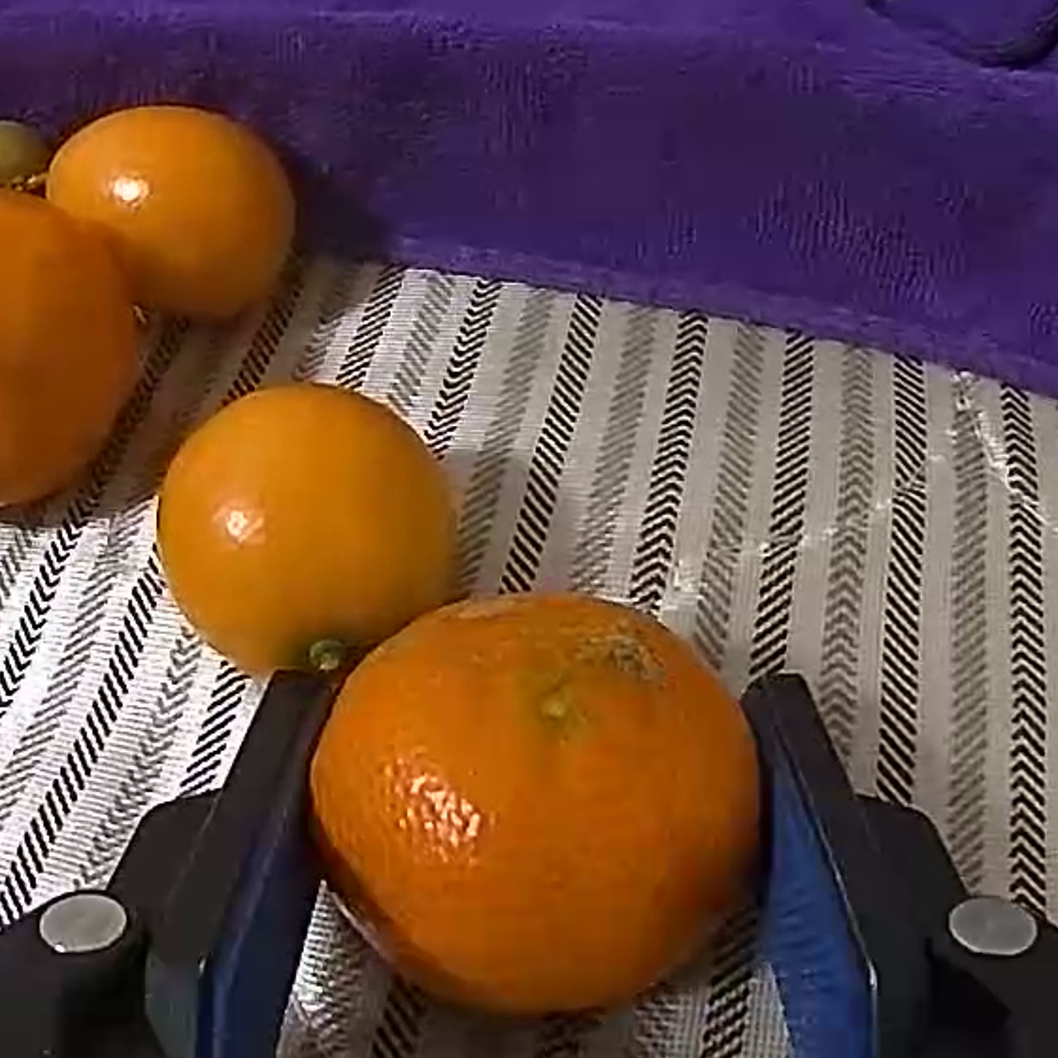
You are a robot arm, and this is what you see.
is the large orange at <530, 791> over 6.1 centimetres wide
Return a boolean.
Answer:
False
Work out which of the purple towel at <793, 8> and the large orange at <530, 791> is closer to the camera.
Answer:
large orange
